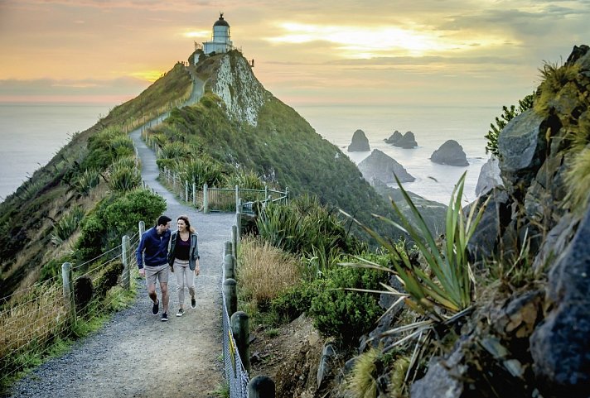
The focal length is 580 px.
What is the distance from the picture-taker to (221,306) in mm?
10828

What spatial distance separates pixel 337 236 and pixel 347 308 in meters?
8.25

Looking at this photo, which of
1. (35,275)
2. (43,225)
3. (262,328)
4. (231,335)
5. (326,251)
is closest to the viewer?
(231,335)

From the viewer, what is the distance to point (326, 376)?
6.44m

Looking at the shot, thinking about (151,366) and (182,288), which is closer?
(151,366)

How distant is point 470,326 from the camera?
12.5 feet

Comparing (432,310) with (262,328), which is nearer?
(432,310)

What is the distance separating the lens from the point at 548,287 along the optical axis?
3.28m

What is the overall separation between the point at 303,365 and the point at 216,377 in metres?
1.29

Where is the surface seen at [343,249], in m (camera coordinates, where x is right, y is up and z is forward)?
(1.25, -1.30, 14.82)

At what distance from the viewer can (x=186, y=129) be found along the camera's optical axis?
162 feet

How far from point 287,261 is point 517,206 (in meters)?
8.17

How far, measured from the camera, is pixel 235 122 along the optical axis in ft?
244

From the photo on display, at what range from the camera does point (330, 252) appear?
13453 millimetres

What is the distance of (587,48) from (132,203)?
13691 millimetres

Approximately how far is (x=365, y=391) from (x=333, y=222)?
11.2 metres

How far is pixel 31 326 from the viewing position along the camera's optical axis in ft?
29.1

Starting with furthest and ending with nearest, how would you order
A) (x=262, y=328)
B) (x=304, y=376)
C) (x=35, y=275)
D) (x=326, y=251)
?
(x=35, y=275) → (x=326, y=251) → (x=262, y=328) → (x=304, y=376)

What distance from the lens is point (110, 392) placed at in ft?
24.3

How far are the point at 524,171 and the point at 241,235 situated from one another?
11754mm

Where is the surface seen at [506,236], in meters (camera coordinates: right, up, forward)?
(1.78, -0.31, 4.85)

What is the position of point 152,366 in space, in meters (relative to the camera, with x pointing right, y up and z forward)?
(-2.03, -2.39, 8.19)

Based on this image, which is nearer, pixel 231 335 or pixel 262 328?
pixel 231 335
